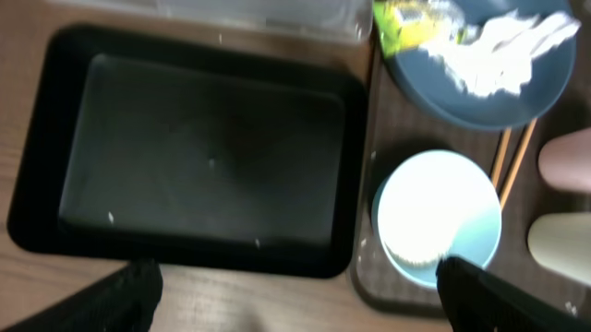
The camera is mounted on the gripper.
Of two statements, 'the black tray at pixel [194, 156] is left of the centre' and 'the black tray at pixel [194, 156] is right of the centre', which is false, the second or the first?
the second
With x growing to the right, is centre_x minus the black tray at pixel [194, 156]'s x less than zero?
no
Which direction in the picture, left or right, would the white tissue travel if it were pushed directly away from the gripper?
right
Turning the photo upside down by flipping it top to bottom, on which side would the bowl at pixel [438, 183] appear, right or left?
right
